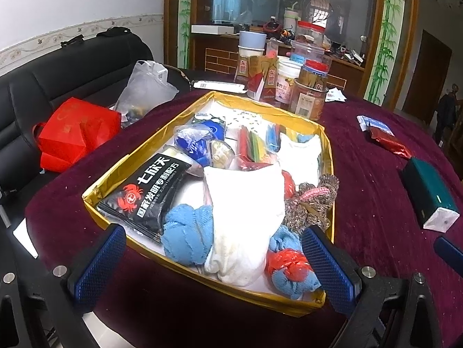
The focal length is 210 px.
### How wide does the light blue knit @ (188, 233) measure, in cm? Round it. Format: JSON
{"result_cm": 4}

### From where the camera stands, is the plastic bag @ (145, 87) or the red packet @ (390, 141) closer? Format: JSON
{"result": "red packet"}

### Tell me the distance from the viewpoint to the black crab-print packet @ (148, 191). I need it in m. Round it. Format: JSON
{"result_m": 0.20}

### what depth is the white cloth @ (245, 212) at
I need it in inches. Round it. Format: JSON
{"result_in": 7}

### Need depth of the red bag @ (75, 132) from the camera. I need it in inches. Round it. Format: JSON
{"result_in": 25}

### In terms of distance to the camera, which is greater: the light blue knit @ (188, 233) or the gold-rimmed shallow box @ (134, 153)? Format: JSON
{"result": "gold-rimmed shallow box"}

